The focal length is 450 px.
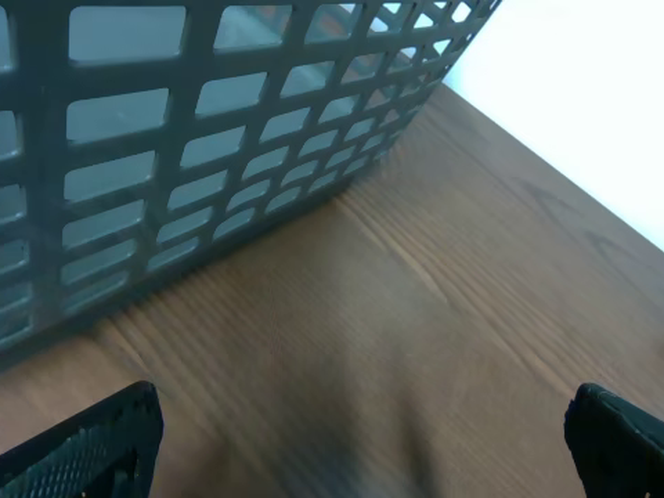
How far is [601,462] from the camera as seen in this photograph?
0.262 feet

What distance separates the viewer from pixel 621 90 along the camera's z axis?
48.7 cm

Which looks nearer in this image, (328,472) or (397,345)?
(328,472)

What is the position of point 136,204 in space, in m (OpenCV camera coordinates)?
(-0.070, -0.016, 0.165)

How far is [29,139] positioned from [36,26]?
0.027 meters

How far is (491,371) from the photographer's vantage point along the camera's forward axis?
303 millimetres

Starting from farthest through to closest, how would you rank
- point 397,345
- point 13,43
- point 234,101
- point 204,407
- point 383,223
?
point 383,223 > point 397,345 > point 204,407 > point 234,101 > point 13,43

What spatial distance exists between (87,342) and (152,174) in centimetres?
11.8

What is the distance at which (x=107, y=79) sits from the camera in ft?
0.344

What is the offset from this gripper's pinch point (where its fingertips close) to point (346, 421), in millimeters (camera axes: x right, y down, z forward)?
(3, 59, 147)

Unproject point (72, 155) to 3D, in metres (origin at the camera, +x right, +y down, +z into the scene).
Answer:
(-0.064, -0.023, 0.115)

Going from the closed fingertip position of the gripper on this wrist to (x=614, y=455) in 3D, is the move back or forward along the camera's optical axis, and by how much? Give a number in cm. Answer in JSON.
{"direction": "back", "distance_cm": 2.0}

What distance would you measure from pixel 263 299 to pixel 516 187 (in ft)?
1.127

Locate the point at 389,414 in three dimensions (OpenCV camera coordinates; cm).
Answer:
(3.3, 9.4, 25.4)

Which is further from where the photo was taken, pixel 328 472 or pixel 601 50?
pixel 601 50

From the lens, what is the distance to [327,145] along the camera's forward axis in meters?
0.233

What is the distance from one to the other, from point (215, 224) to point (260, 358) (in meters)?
0.080

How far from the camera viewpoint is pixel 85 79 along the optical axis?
0.101 metres

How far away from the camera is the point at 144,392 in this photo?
92 mm

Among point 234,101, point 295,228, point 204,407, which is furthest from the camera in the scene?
point 295,228

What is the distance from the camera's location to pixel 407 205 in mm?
388

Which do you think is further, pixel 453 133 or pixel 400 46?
pixel 453 133

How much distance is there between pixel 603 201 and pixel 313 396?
1.620 feet

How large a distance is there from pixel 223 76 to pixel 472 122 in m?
0.487

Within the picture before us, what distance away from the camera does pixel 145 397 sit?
92 millimetres

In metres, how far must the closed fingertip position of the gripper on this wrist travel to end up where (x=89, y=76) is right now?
0.093

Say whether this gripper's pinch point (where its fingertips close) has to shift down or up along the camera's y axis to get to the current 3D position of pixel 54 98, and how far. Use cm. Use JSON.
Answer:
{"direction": "up", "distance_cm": 6.6}
